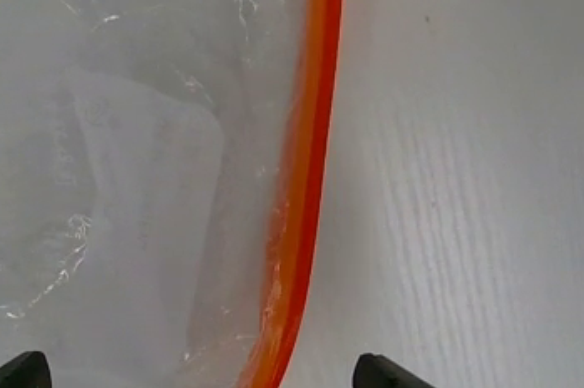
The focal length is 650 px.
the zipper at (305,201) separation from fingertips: 11.6 cm
